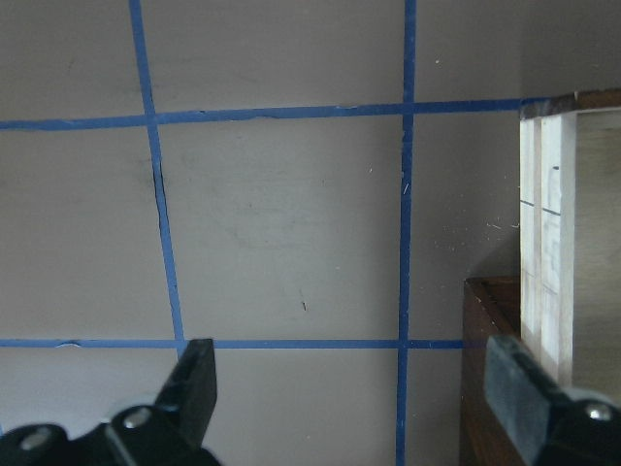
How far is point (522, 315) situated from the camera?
1.084 ft

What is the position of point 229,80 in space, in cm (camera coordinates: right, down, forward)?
(-8.1, -13.8, 41.2)

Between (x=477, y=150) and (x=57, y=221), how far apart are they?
0.42 m

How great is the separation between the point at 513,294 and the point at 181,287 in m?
0.33

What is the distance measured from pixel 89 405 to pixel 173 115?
349 mm

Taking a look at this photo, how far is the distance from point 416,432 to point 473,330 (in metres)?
0.16

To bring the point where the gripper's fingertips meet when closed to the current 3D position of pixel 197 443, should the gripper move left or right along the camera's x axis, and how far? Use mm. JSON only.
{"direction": "left", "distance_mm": 41}

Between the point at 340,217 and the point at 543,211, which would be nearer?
the point at 543,211

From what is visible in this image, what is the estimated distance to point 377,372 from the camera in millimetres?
485

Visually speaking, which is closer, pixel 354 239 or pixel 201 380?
pixel 201 380

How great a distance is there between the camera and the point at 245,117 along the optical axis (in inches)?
16.56

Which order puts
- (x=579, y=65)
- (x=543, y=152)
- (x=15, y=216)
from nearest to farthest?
1. (x=543, y=152)
2. (x=579, y=65)
3. (x=15, y=216)

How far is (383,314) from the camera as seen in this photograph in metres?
0.47

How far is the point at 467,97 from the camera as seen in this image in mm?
403

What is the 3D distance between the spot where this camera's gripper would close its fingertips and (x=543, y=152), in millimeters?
190

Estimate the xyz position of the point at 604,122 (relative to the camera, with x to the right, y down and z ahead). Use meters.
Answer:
(0.177, -0.067, 0.279)

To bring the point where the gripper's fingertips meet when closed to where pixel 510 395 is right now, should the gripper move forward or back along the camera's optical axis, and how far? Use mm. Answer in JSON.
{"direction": "back", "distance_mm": 36}

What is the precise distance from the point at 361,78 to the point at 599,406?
355 mm

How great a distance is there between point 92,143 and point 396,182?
0.29m

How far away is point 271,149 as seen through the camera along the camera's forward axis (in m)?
0.43

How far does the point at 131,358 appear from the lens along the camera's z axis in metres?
0.50

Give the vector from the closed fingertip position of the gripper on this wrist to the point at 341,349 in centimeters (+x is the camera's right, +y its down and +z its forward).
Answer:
(1.3, 8.5, 32.1)

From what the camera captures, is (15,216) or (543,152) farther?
(15,216)

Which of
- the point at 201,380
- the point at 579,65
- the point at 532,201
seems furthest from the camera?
the point at 579,65

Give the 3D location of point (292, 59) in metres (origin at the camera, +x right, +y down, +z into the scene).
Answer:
(-0.023, -0.154, 0.404)

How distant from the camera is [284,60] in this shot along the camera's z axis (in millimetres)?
405

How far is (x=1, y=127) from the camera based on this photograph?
1.437 feet
